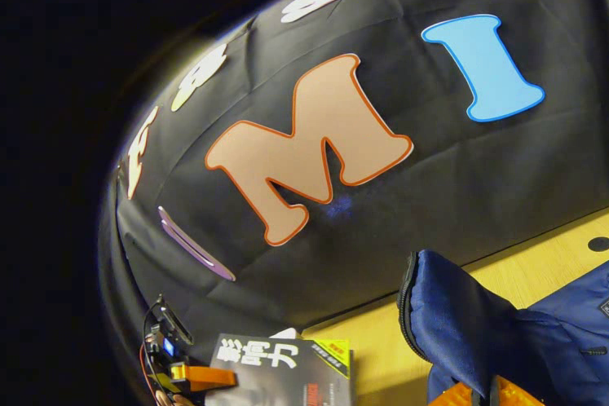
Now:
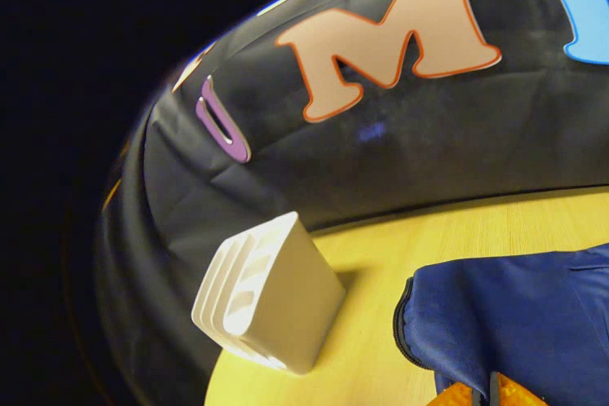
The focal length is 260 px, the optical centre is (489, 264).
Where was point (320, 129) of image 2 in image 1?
[285, 248]
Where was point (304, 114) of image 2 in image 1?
[266, 239]
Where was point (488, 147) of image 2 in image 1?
[432, 231]
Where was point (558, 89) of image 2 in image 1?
[474, 157]
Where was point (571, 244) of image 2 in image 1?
[528, 301]
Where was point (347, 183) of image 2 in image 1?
[326, 285]
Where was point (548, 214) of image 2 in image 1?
[504, 274]
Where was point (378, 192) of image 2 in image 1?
[355, 288]
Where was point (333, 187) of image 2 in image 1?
[315, 289]
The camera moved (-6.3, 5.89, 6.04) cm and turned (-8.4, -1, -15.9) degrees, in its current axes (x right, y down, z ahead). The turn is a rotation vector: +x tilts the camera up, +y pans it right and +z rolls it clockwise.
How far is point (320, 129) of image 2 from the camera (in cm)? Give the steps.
Same point in image 1: (285, 248)
Lens distortion: too large to triangulate
Depth ≈ 31.7 cm
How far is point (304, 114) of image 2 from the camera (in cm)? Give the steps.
Same point in image 1: (266, 239)
Lens distortion: too large to triangulate
Depth ≈ 28.3 cm
